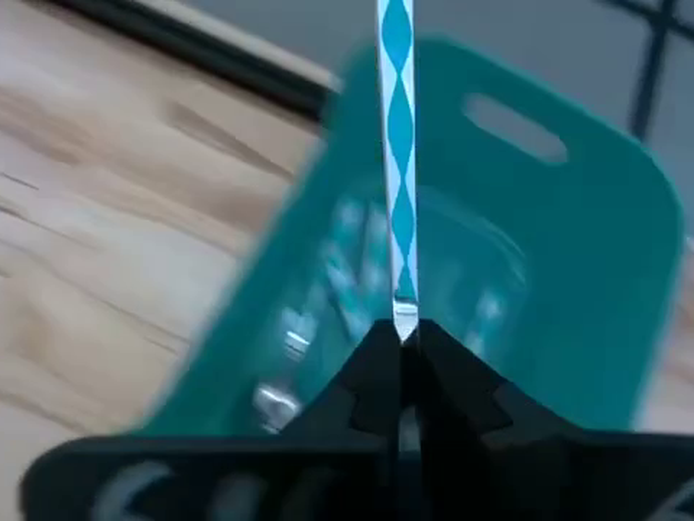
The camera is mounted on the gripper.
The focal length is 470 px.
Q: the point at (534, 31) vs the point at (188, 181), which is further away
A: point at (534, 31)
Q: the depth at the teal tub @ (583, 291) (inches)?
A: 10.6
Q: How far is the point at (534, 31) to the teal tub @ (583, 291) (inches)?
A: 58.3
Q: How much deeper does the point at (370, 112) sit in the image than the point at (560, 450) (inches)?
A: 8.9
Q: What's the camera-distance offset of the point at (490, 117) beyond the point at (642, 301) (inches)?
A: 2.1
